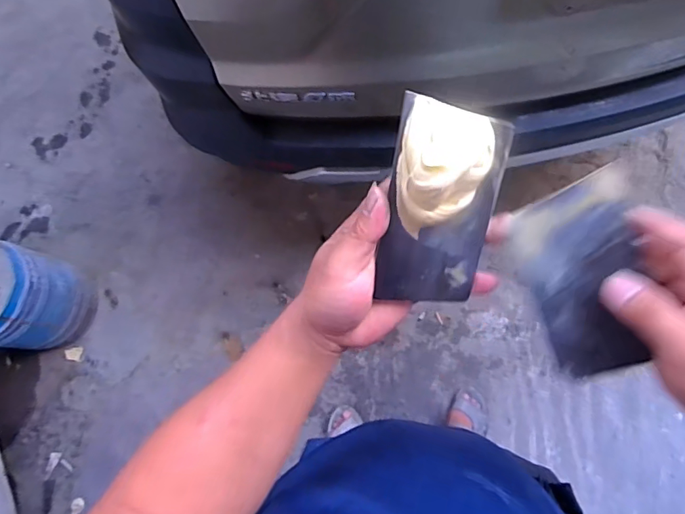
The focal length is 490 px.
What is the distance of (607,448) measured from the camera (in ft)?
4.292

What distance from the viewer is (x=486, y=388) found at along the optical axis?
4.605 ft

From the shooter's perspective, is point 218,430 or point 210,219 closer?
point 218,430

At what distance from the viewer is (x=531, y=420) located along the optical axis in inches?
52.78

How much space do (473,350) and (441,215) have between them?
122.4 centimetres

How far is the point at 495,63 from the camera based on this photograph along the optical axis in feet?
2.519

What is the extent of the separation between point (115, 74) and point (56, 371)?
103.3cm

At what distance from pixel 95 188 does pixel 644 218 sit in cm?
169.4

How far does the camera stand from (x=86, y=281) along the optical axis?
1536mm

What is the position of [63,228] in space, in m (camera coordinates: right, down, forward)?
(-0.890, -0.102, 1.627)

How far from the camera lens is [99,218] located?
1.636 meters

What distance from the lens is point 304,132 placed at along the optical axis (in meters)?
0.890

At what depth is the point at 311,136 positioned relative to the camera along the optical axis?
896 millimetres

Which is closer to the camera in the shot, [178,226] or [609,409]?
[609,409]

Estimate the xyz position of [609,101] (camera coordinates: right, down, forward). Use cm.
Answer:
(48.5, -28.3, 83.1)

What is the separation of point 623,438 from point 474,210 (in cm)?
128.6

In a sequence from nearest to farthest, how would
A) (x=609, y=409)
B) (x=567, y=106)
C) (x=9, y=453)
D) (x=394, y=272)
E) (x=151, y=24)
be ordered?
(x=394, y=272), (x=151, y=24), (x=567, y=106), (x=609, y=409), (x=9, y=453)

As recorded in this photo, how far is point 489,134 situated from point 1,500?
4.595 ft

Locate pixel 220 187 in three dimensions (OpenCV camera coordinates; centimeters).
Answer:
(-40.3, -24.0, 164.3)

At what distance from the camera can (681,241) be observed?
0.275 meters

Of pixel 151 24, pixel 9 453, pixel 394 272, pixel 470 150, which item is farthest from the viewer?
pixel 9 453

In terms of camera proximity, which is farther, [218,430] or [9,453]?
[9,453]

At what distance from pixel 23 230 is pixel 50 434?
652mm
